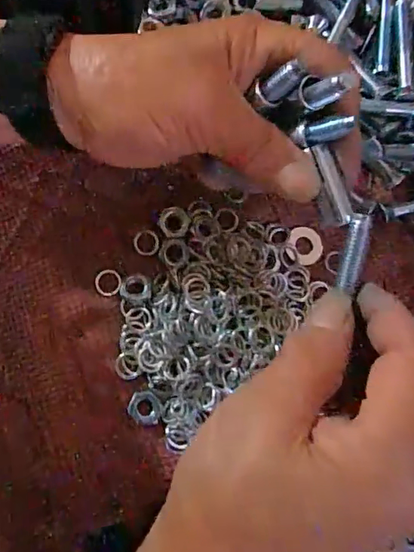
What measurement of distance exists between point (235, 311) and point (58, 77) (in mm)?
139

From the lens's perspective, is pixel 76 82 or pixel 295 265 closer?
pixel 76 82

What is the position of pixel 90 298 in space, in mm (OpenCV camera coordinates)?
(-64, 12, 249)

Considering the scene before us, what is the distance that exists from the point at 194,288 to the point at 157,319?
0.025 meters

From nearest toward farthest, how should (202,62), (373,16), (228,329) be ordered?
1. (202,62)
2. (228,329)
3. (373,16)

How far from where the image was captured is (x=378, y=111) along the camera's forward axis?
10.39 inches

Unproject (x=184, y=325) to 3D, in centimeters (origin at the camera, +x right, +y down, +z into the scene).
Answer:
(-1.3, 2.5, 24.4)

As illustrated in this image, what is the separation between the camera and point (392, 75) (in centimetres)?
27.2

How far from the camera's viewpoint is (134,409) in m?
0.247

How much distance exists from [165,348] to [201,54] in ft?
0.467

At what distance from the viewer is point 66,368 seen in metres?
0.252

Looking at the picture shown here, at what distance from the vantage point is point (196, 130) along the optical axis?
0.577ft

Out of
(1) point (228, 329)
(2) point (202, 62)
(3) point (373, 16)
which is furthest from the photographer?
(3) point (373, 16)

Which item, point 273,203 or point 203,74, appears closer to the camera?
point 203,74

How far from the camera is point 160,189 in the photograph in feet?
0.835

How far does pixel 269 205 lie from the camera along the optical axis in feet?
0.862

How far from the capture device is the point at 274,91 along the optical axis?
0.596 ft

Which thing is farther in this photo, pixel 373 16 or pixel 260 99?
pixel 373 16

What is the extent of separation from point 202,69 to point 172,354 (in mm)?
139

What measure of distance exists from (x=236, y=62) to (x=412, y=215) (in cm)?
14.8

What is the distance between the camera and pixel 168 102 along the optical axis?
171mm

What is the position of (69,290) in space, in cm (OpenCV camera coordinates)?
(-7.5, 0.8, 24.8)
